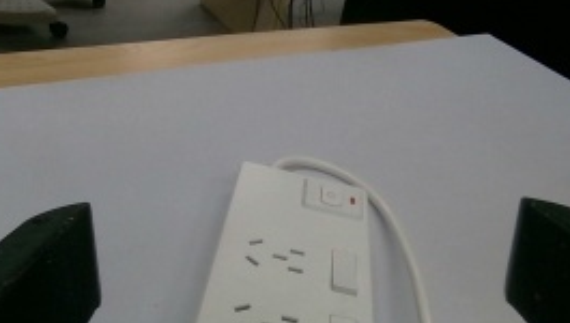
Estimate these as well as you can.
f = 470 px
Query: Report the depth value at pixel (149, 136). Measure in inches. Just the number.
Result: 13.6
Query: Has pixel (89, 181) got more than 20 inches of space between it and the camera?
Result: No
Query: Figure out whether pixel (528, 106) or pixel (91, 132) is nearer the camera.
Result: pixel (91, 132)
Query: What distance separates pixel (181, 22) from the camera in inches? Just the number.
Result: 78.5
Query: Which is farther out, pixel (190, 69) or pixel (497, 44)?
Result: pixel (497, 44)
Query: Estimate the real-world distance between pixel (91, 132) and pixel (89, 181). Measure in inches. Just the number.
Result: 2.2
